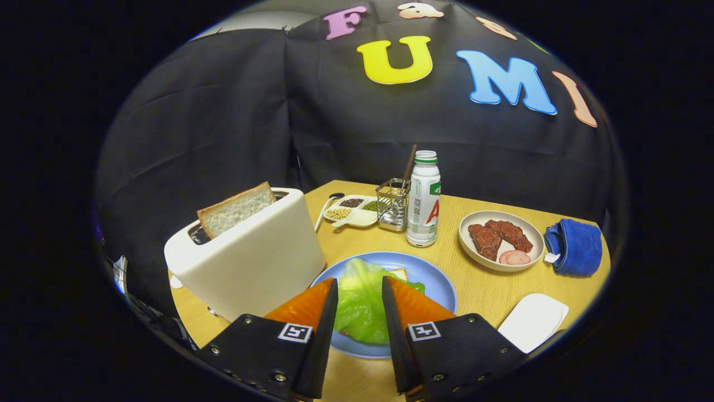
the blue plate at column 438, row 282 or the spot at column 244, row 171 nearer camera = blue plate at column 438, row 282
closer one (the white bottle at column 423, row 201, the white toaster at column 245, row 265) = white toaster
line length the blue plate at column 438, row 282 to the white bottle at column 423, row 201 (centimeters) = 16.0
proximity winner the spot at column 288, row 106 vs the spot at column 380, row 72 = spot at column 380, row 72
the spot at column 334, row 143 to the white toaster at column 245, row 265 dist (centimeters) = 69.6
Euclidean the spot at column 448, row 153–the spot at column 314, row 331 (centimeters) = 63.6
